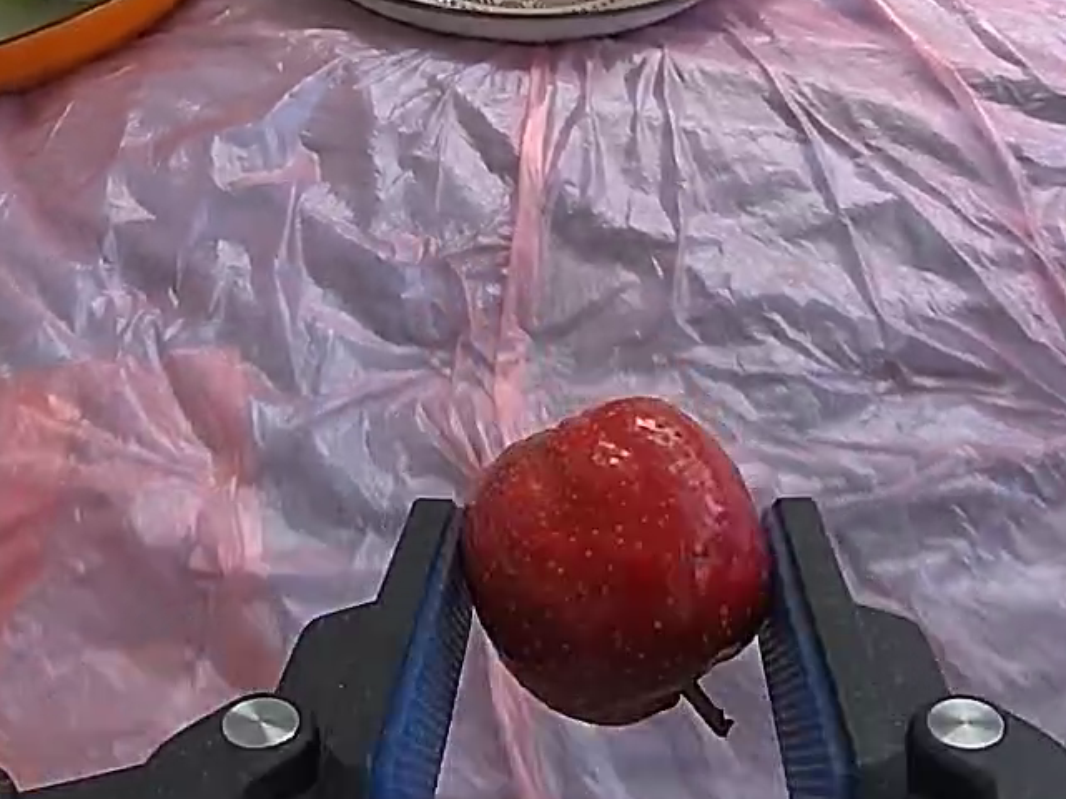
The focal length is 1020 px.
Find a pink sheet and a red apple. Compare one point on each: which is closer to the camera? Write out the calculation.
Pink sheet: pixel (1065, 213), depth ~ 26.5 cm
Red apple: pixel (612, 551), depth ~ 9.7 cm
Compare the depths: 9.7 < 26.5
Closer: red apple
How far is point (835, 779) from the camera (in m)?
0.074
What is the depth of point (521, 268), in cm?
24.7
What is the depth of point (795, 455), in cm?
21.4
